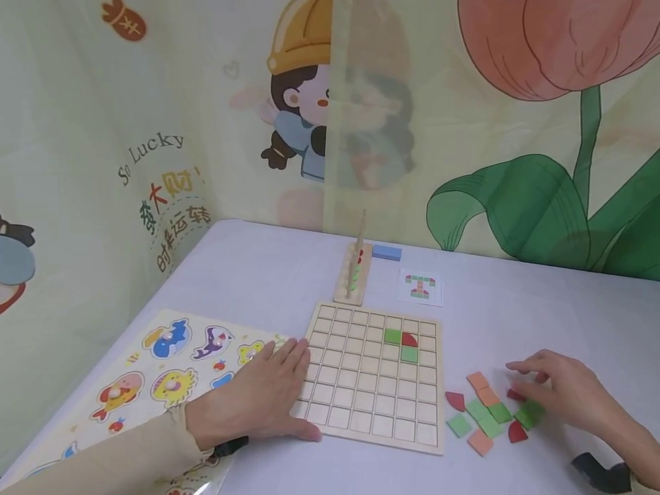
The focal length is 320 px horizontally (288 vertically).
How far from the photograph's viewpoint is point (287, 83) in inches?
20.72

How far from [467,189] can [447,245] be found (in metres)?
0.15

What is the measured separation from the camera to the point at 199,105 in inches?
22.37

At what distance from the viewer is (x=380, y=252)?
0.67m

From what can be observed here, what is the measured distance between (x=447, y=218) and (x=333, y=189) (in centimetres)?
24.3

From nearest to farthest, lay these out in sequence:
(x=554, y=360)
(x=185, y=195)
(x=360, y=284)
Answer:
(x=554, y=360), (x=360, y=284), (x=185, y=195)

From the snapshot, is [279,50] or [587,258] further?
[587,258]

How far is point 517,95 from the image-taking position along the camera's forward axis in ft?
1.49

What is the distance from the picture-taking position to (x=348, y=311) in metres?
0.56

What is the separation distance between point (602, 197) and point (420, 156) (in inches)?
13.55

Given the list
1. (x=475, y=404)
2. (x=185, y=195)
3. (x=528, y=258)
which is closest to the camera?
(x=475, y=404)

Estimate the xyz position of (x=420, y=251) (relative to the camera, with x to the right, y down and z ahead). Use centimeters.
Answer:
(19.5, 0.9, 68.6)

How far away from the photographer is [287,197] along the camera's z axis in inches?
27.23

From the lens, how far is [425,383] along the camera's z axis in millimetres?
465

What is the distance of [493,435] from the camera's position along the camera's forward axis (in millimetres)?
412

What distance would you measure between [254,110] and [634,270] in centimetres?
83.0

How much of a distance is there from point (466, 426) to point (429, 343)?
0.13 meters

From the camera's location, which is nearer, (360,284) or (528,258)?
(360,284)

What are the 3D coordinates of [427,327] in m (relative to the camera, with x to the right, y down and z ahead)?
(0.166, 0.152, 0.539)

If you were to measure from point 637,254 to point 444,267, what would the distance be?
1.255ft

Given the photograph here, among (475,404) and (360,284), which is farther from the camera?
(360,284)

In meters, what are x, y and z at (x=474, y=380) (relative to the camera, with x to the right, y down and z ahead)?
(0.218, 0.223, 0.469)

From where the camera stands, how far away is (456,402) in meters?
0.45
